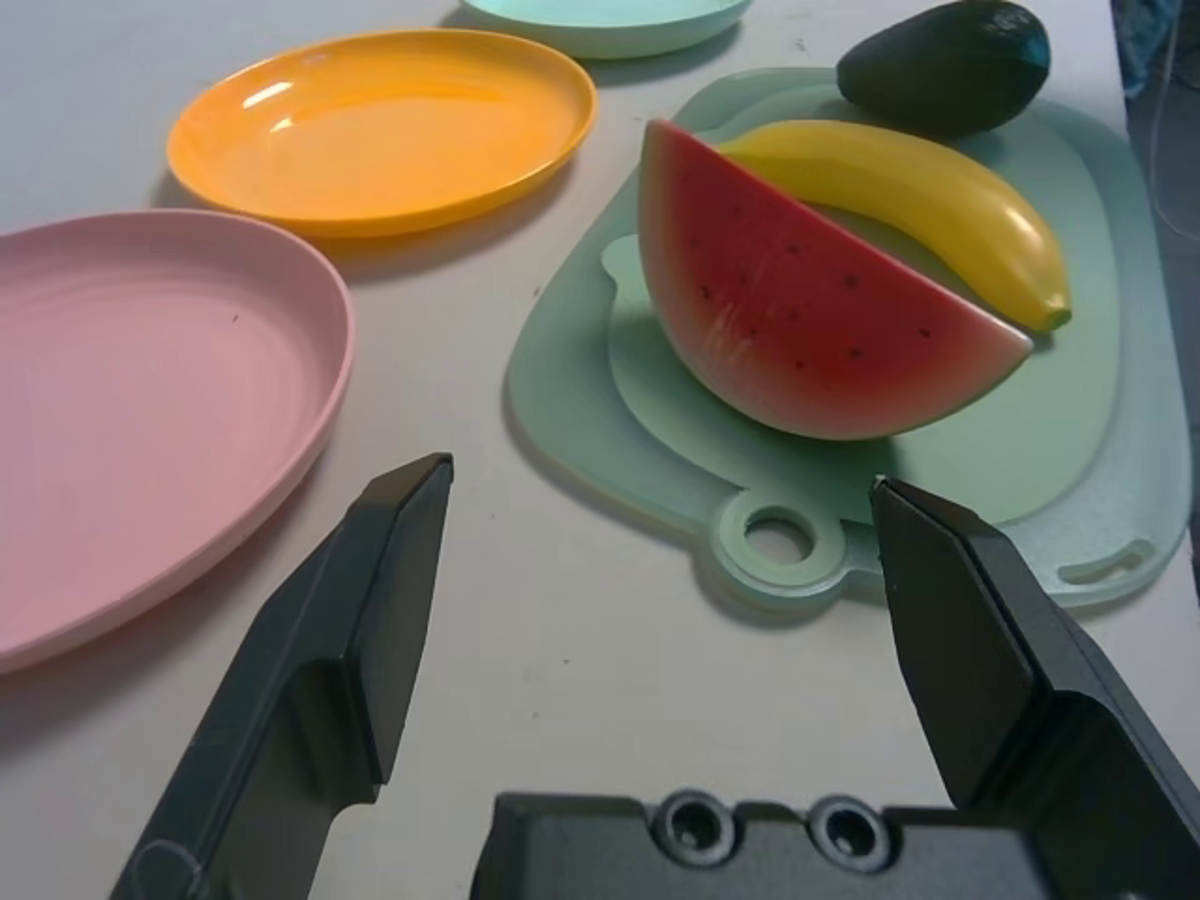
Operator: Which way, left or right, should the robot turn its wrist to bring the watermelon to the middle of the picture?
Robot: Right.
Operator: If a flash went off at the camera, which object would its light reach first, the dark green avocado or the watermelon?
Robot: The watermelon.
